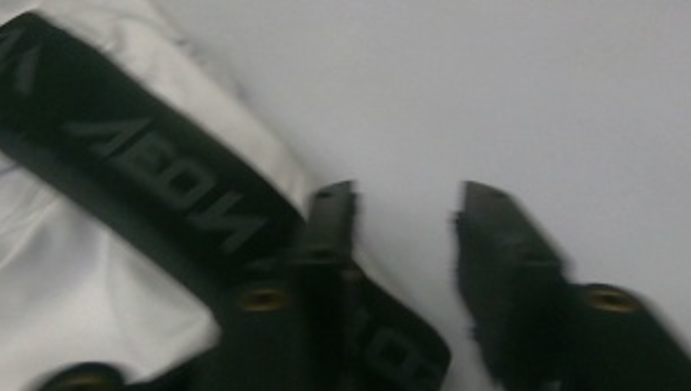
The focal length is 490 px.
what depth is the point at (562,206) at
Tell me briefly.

The depth of the point at (562,206) is 181 mm.

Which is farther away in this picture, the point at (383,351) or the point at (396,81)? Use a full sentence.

Of the point at (383,351) and the point at (396,81), the more distant from the viewpoint is the point at (396,81).

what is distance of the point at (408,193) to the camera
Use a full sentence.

Seen from the camera, the point at (408,193) lies at a depth of 186 mm.

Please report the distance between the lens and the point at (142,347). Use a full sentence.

The camera is separated from the point at (142,347) by 156 mm.

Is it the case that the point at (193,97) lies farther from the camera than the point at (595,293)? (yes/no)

Yes

